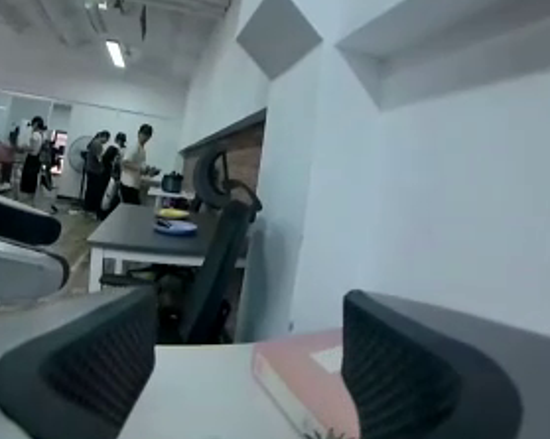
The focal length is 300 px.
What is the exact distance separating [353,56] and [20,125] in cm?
533.8

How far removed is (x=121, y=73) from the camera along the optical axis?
154.86 inches

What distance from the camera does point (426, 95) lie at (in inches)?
24.22

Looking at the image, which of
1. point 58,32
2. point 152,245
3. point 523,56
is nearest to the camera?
point 523,56

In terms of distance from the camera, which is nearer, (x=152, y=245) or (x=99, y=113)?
(x=152, y=245)

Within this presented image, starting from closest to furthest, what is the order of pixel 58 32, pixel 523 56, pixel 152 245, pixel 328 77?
pixel 523 56
pixel 328 77
pixel 152 245
pixel 58 32

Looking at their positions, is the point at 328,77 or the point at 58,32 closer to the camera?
the point at 328,77

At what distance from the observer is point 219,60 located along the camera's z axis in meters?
2.57

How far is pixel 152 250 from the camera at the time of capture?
1261mm

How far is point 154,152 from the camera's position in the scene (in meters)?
4.49

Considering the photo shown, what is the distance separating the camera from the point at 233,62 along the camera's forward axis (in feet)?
6.47

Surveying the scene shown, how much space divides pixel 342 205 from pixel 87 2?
3836 millimetres

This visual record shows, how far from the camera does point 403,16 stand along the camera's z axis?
508mm

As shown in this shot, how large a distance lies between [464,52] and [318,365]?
66.7 centimetres

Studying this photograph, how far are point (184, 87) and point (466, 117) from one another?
4.49m

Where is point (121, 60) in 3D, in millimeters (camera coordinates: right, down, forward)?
(-2387, -2371, 3749)

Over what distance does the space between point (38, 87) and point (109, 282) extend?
14.999 feet

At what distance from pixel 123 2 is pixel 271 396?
3857mm

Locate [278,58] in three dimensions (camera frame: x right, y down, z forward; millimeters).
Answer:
(18, -534, 887)

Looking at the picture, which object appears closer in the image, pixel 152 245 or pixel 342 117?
pixel 342 117

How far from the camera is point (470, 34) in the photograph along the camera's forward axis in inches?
19.14

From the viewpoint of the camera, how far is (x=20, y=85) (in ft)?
11.40

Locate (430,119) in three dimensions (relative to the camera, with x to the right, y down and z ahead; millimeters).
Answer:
(360, -215, 611)
